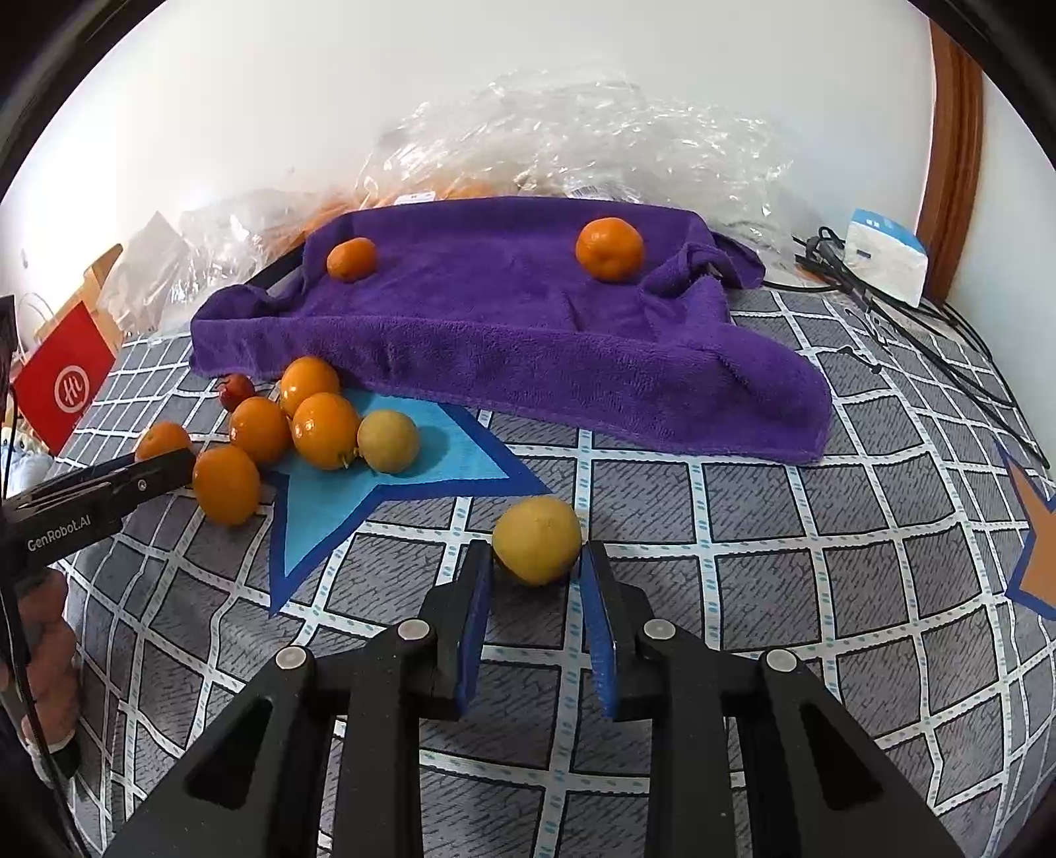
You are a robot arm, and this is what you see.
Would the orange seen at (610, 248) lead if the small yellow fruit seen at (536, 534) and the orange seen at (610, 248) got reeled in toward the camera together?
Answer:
no
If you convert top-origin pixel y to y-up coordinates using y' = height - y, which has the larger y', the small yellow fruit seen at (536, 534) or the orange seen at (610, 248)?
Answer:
the orange
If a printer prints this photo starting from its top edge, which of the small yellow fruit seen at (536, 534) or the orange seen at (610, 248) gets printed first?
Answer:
the orange
